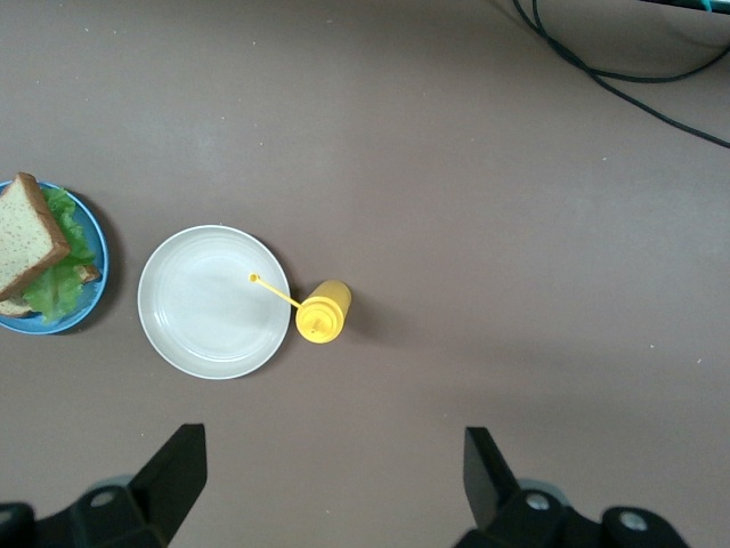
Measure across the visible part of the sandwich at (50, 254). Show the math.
Actual size ≈ 16.9 cm
Edge pixels: (50, 188), (50, 321)
Size in pixels = 321 − 188 = 133 px
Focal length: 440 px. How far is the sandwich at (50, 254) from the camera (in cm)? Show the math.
Depth = focal length × actual size / size in pixels = 440 × 16.9 / 133 = 55.9 cm
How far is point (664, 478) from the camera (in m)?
0.589
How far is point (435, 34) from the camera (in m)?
0.540
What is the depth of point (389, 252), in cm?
56.9
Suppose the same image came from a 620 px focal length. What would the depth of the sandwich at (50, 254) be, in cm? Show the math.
Depth = focal length × actual size / size in pixels = 620 × 16.9 / 133 = 78.8 cm
